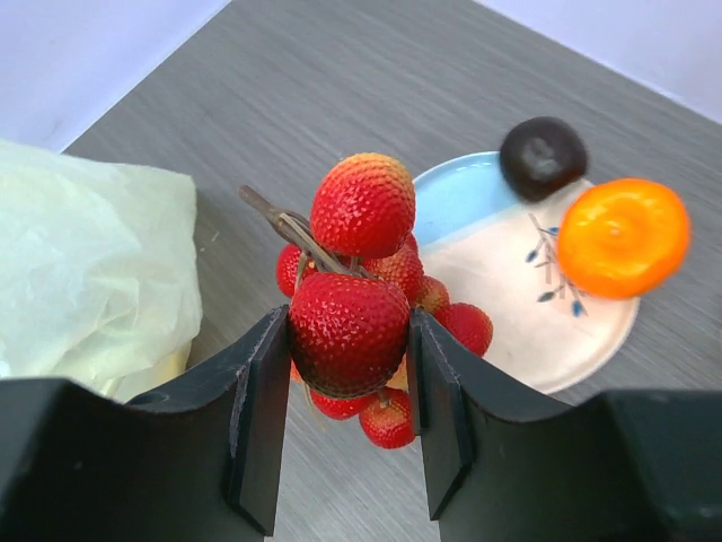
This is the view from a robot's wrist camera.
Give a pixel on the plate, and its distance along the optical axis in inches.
(508, 242), 14.2 inches
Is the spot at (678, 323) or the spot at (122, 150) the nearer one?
The spot at (678, 323)
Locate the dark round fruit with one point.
(542, 156)
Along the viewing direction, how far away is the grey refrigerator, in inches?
The camera can't see the grey refrigerator from here.
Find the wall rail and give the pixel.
The camera can't see the wall rail from here.
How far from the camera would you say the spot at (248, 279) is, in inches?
About 16.1 inches
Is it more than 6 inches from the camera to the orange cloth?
I don't see any orange cloth in this image.
